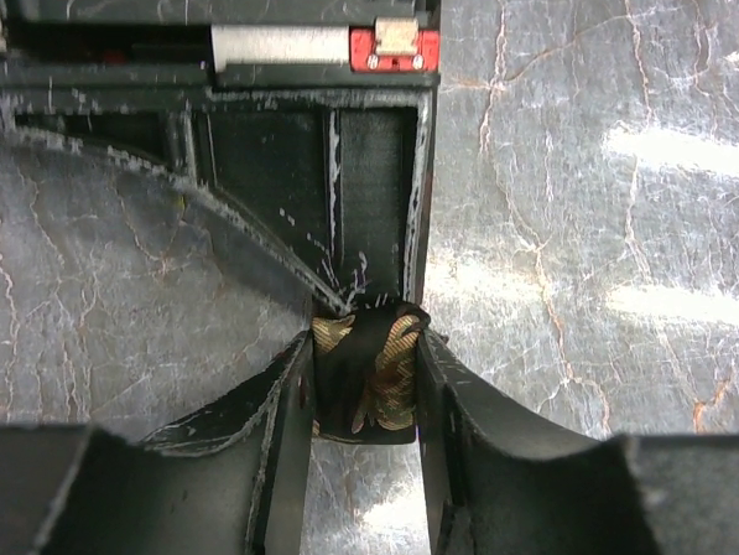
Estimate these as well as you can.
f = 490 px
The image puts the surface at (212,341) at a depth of 164 mm.
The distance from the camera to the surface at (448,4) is 203 mm.
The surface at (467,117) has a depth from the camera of 196 mm.
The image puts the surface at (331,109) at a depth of 121 mm.
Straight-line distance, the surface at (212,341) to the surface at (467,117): 131 mm.
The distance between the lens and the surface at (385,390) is 133 mm.
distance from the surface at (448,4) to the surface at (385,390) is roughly 164 mm
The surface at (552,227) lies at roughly 196 mm from the camera.
